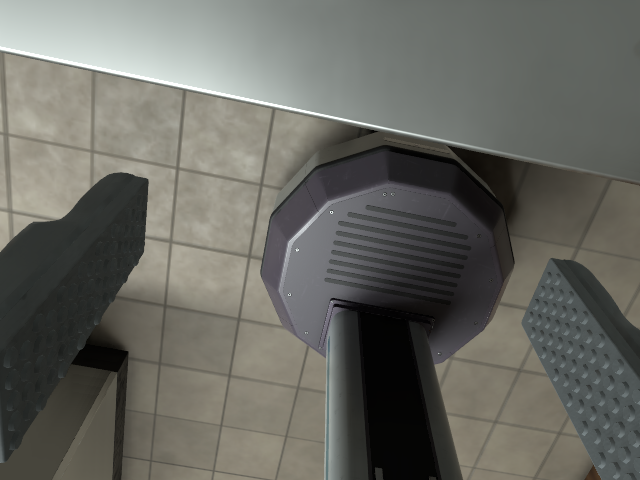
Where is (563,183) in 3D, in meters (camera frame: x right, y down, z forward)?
(0.574, -0.133, 1.299)

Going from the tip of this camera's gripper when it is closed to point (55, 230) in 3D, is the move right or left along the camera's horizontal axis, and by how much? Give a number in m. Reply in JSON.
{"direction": "left", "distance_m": 0.057}

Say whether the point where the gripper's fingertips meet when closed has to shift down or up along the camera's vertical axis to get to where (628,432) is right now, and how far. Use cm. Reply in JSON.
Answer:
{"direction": "down", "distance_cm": 3.2}

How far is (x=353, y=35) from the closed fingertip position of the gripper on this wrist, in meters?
0.227

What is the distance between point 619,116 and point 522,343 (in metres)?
1.268

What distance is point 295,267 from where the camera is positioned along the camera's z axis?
113.0cm

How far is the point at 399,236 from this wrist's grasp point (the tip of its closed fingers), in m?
0.957

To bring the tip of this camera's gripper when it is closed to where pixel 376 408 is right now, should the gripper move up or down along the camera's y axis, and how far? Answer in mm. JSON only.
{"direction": "down", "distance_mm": 273}

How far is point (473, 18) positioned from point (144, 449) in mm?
1730

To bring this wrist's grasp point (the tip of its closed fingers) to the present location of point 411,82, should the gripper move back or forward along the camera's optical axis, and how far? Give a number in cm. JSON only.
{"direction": "forward", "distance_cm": 19.9}

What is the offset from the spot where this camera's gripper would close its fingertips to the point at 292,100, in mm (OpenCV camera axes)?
(-24, -93, 205)

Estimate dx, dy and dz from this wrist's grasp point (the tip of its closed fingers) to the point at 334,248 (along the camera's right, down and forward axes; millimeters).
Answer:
(22, 13, 962)

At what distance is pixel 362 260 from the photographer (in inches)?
44.06

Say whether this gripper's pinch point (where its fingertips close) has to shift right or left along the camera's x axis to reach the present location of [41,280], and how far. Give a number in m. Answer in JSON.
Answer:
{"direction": "left", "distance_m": 0.053}

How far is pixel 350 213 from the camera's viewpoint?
107.2 centimetres

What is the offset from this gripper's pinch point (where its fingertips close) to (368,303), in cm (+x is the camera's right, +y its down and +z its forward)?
(9.6, 13.0, 101.9)

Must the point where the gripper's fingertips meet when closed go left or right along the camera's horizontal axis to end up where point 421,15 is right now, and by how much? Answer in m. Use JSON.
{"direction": "right", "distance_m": 0.053}

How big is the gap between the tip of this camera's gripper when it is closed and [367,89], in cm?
22.5

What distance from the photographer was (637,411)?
0.333ft

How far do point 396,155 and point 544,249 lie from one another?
543 mm
